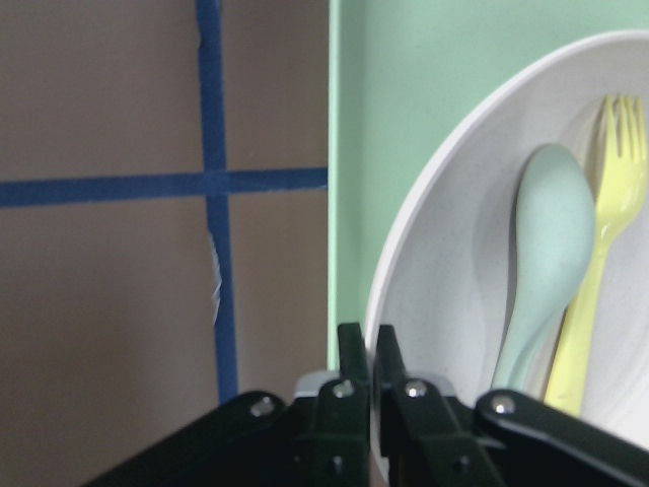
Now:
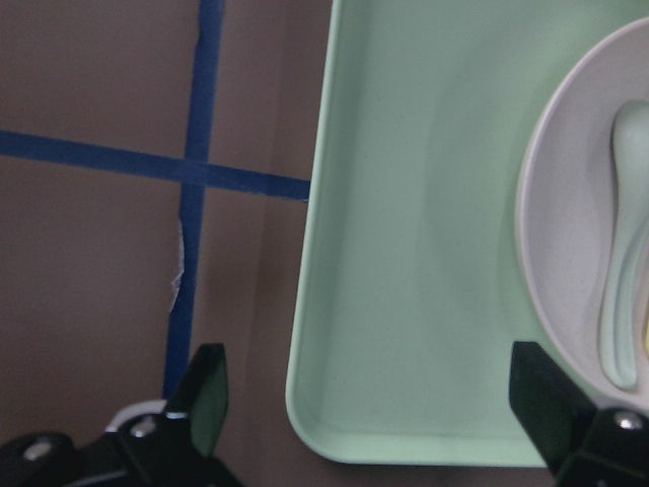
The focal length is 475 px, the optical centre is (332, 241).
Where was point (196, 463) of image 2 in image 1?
on the gripper
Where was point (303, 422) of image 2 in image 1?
hidden
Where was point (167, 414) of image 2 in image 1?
on the gripper
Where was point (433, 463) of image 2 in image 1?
hidden
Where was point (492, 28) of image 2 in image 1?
out of view
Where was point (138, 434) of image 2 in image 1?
on the gripper
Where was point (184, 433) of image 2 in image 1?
on the gripper
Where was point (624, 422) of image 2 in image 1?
on the gripper
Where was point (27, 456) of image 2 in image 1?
on the gripper
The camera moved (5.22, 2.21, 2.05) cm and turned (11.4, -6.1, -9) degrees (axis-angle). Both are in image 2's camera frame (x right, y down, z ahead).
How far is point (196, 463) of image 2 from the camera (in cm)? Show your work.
In image 1: it moves with the camera, so can't triangulate
Depth by eye ≈ 8.2 cm
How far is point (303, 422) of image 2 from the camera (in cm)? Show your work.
In image 1: hidden, so can't triangulate
Depth by eye ≈ 21.5 cm
